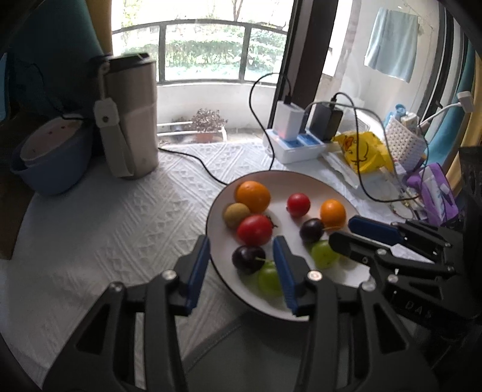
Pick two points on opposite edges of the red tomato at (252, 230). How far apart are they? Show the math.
Actual span ≈ 3.3 cm
Edges: (236, 230), (272, 230)
Span in pixels = 272 − 236 = 36 px
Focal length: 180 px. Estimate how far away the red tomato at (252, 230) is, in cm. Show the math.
Depth = focal length × actual span / span in pixels = 180 × 3.3 / 36 = 16.5 cm
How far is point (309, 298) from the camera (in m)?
0.067
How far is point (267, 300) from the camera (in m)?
0.129
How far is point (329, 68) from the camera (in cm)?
151.7
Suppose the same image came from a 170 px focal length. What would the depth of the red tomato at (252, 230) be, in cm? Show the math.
Depth = focal length × actual span / span in pixels = 170 × 3.3 / 36 = 15.6 cm
